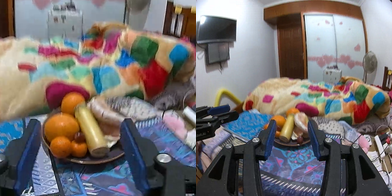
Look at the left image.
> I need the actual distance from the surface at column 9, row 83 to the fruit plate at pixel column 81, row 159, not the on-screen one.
42.6 cm
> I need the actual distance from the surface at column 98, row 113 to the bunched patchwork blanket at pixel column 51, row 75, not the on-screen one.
33.1 cm
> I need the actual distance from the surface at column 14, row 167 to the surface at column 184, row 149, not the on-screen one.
37.1 cm
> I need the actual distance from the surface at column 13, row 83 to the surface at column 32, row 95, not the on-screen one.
10.2 cm
